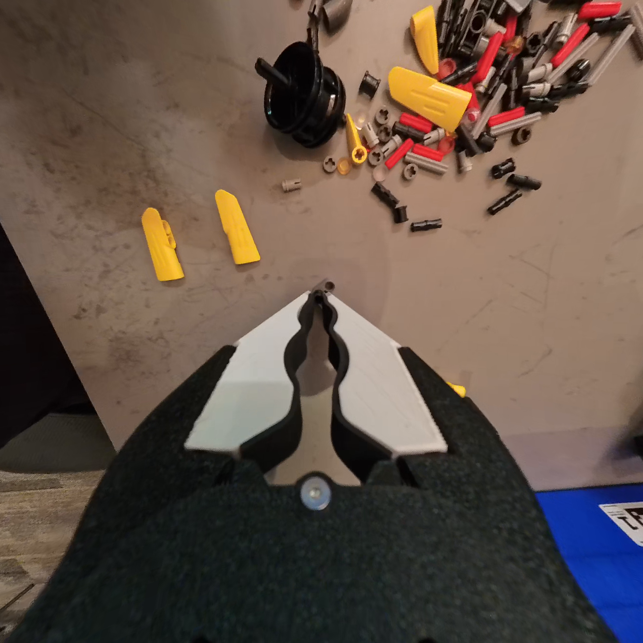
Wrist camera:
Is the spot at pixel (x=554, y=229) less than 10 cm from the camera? nope
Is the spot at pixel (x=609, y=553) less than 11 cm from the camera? nope
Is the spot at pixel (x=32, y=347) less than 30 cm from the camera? yep
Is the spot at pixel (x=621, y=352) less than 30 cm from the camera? yep
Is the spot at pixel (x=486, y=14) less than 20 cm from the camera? yep
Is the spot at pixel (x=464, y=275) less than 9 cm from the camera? nope
